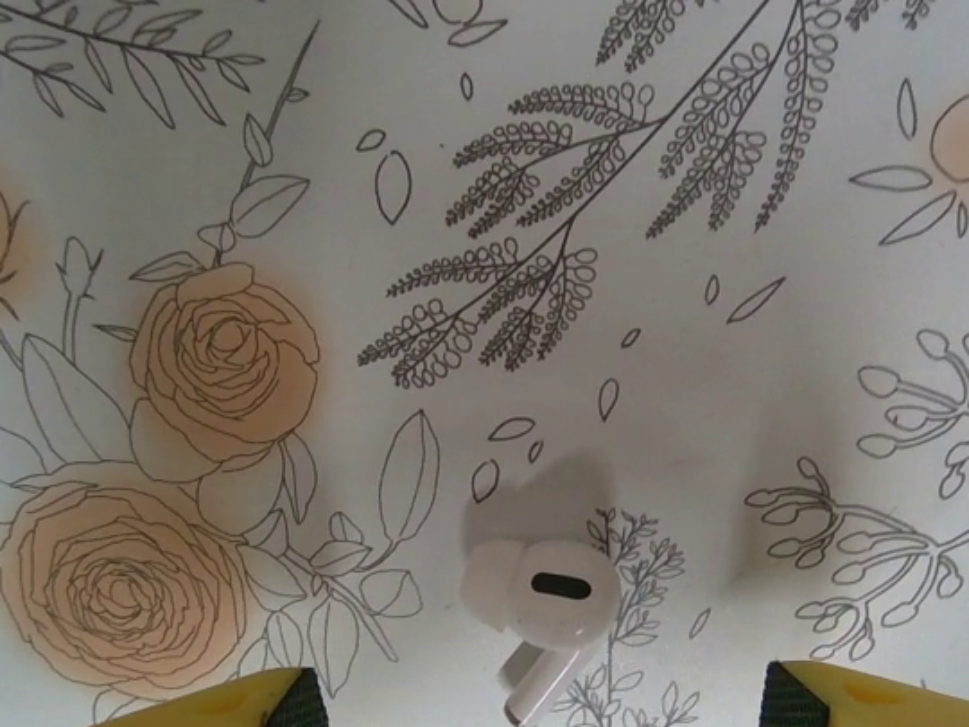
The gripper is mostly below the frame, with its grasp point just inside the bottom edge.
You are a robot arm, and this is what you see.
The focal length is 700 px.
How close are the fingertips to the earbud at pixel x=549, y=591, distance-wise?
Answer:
14 mm
